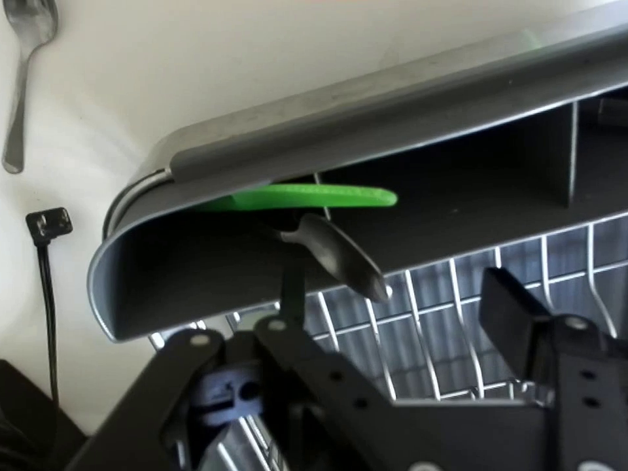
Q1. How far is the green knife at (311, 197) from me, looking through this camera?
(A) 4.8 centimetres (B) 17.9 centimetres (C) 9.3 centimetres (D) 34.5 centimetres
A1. (B)

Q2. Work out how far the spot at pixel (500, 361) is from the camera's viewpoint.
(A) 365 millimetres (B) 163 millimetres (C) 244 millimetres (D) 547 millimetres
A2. (A)

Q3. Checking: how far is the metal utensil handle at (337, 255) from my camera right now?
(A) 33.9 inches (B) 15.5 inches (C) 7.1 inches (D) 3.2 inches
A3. (C)

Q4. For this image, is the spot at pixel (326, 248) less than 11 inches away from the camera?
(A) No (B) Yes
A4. (B)

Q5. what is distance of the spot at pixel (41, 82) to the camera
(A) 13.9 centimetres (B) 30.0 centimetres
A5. (B)

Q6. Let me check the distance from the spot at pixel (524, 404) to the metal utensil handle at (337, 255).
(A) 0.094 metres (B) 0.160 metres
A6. (A)

